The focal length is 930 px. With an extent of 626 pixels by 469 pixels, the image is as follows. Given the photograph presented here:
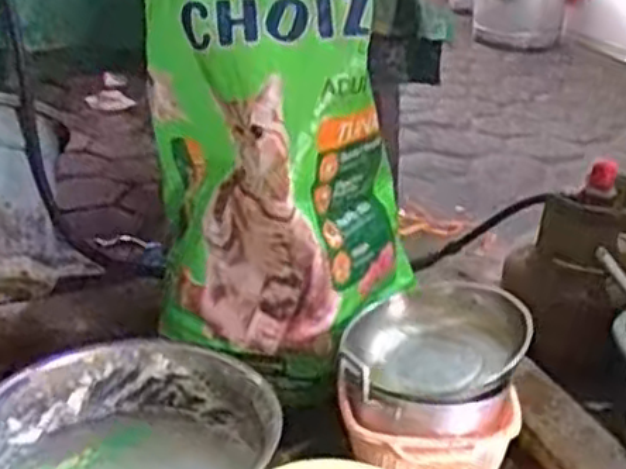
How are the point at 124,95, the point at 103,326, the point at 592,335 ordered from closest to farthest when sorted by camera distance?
the point at 592,335
the point at 103,326
the point at 124,95

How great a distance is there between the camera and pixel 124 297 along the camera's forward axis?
5.155ft

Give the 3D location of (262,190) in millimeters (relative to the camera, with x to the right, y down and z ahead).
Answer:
(-65, -57, 1212)

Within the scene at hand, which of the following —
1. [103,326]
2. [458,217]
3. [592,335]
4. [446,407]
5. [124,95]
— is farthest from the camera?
[124,95]

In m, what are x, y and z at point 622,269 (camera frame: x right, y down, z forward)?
(0.458, 0.052, 1.380)

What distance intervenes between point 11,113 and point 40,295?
309 millimetres

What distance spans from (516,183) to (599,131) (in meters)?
0.457

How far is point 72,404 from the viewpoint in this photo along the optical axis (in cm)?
126.6

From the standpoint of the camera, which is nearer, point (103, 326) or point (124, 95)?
point (103, 326)

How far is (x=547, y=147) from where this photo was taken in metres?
2.501

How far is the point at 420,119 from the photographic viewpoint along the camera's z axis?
2668 millimetres

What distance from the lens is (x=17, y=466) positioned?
119.9 cm

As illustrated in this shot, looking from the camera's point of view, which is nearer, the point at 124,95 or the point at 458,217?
the point at 458,217

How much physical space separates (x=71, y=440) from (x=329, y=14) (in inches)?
26.04

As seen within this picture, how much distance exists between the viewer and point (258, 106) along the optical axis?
1.155 meters

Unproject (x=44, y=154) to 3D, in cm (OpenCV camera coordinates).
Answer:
(-40.8, -12.2, 141.3)

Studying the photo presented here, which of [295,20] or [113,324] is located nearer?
[295,20]

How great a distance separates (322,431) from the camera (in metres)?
1.277

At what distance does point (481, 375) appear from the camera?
3.810ft

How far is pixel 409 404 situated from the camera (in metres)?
1.129

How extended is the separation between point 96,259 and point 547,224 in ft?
2.606

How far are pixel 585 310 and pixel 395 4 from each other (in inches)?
23.42

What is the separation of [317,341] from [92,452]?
33.3cm
